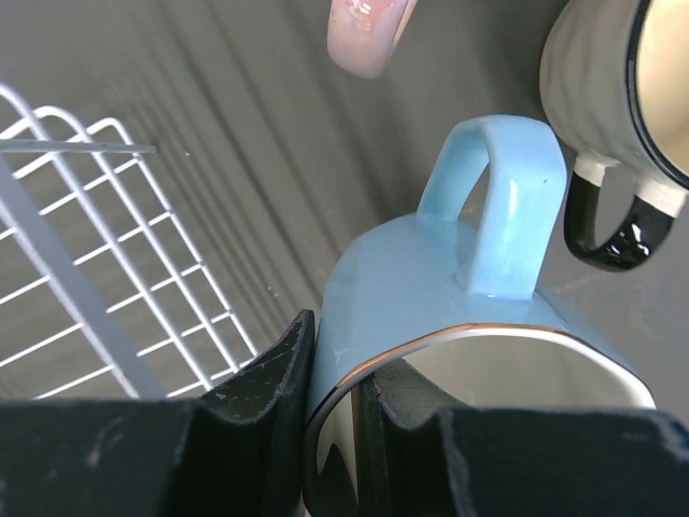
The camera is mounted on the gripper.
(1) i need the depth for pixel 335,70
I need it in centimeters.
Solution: roughly 19.7 centimeters
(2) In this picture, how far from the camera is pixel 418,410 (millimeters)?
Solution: roughly 69 millimeters
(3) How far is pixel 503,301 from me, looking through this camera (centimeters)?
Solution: roughly 8.7 centimeters
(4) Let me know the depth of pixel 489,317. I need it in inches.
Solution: roughly 3.2 inches
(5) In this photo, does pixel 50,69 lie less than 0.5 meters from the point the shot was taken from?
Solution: yes
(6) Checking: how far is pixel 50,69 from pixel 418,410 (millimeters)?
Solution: roughly 246 millimeters
